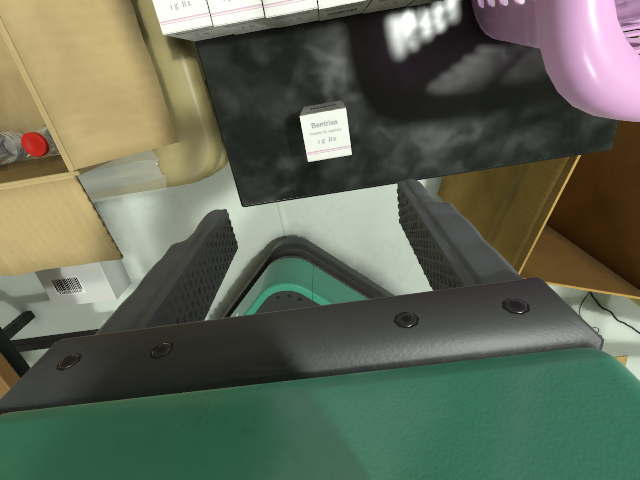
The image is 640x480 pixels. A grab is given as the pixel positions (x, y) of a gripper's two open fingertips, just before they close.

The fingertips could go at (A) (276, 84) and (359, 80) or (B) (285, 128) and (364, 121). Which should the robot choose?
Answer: B

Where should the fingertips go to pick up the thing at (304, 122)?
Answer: [[292, 135], [359, 123]]

